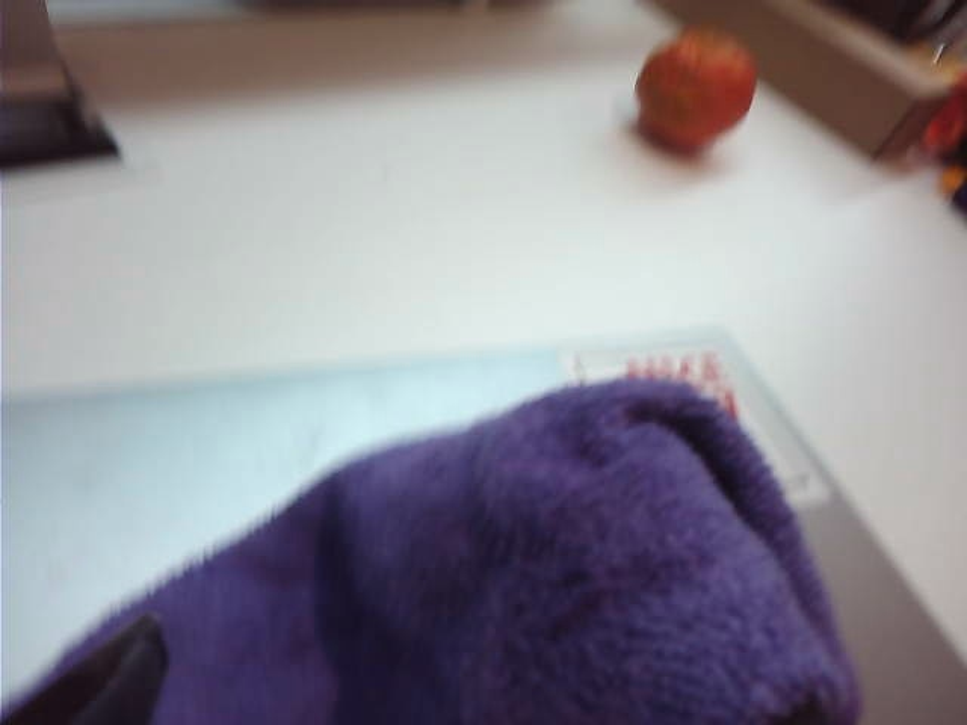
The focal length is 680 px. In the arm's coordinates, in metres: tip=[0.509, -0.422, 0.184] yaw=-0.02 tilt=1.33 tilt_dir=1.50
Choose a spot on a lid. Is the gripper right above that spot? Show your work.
Lid: pixel (228, 438)
Where the gripper would land: below the picture
Gap right in the picture ≈ -0.060 m
Gap up in the picture ≈ 0.103 m
Picture right, in the arm's axes = (cos(yaw), sin(yaw)) = (cos(-0.02), sin(-0.02)) = (1.000, -0.020)
Picture up, in the arm's axes = (-sin(yaw), cos(yaw)) = (0.020, 1.000)
Move = gap right · picture right + gap up · picture up = -0.060 · (1.000, -0.020) + 0.103 · (0.020, 1.000) = (-0.058, 0.104) m
Goal = tip + move = (0.509, -0.422) + (-0.058, 0.104) = (0.451, -0.318) m
Distance to move = √((-0.058)² + 0.104²) = 0.119 m
Lined up (within 0.02 m)? 0.119 ≥ 0.02, so no
